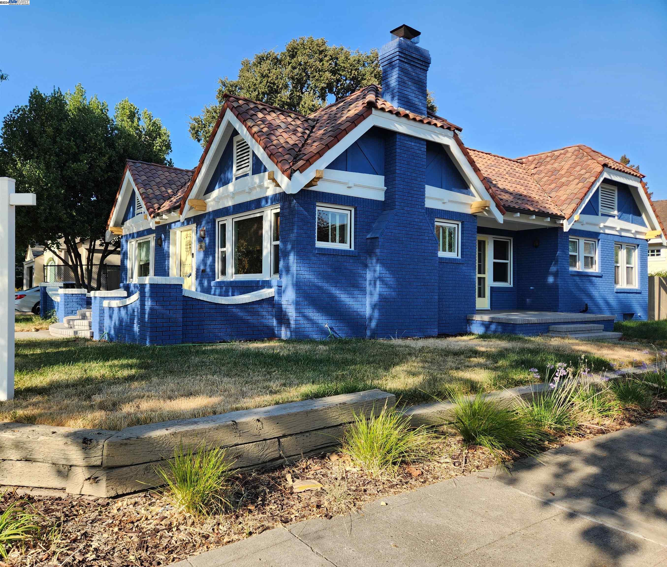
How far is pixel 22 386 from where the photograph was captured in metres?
5.25

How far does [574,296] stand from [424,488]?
47.0 ft

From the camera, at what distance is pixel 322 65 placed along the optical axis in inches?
1196

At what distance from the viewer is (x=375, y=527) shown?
2973 mm

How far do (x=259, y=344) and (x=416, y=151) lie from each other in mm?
5819

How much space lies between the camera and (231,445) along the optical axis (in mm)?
3469

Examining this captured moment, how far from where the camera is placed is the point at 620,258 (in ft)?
59.9

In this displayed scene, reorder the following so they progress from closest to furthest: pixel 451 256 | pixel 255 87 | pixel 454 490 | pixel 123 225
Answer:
pixel 454 490 < pixel 451 256 < pixel 123 225 < pixel 255 87

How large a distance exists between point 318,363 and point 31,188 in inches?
630

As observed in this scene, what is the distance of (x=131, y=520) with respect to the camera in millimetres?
2941

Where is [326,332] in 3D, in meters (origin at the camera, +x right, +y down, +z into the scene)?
(-0.14, 1.04, 10.53)

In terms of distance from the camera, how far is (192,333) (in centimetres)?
946

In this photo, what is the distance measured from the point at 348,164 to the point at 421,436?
25.6 ft

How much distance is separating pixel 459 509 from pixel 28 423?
3055 mm

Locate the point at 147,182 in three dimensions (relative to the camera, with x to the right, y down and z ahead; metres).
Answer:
(-6.33, -3.43, 16.89)

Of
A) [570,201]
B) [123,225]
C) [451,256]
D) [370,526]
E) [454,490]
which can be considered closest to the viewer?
[370,526]

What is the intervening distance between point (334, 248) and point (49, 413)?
7.25 m

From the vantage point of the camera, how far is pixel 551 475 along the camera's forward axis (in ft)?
12.6

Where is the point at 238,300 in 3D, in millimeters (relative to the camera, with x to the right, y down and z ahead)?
(-1938, 338, 10086)

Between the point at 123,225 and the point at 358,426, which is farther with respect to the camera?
the point at 123,225

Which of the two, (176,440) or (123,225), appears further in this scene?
(123,225)

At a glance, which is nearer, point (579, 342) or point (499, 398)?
point (499, 398)

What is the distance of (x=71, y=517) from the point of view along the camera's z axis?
2.96 metres
